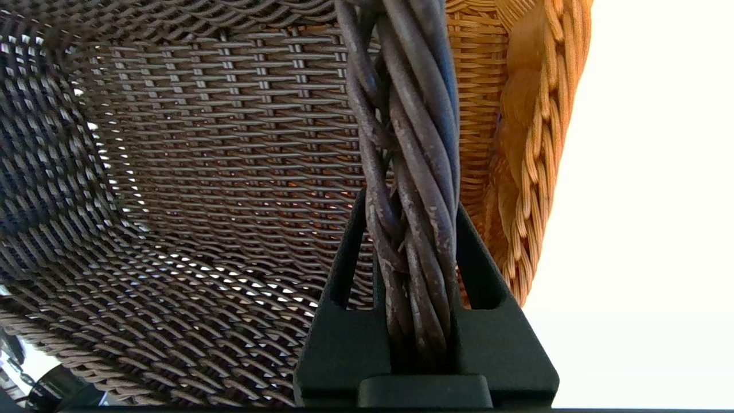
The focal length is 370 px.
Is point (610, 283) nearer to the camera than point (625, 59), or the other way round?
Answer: point (625, 59)
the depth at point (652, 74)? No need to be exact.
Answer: Point (652, 74) sits about 25 centimetres away.
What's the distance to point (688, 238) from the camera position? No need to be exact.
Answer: Point (688, 238) sits about 28 centimetres away.
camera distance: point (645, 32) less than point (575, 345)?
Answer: Yes
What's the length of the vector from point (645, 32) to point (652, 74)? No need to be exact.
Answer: It's about 3 centimetres.
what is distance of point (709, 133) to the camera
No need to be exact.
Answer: Looks like 25 centimetres.
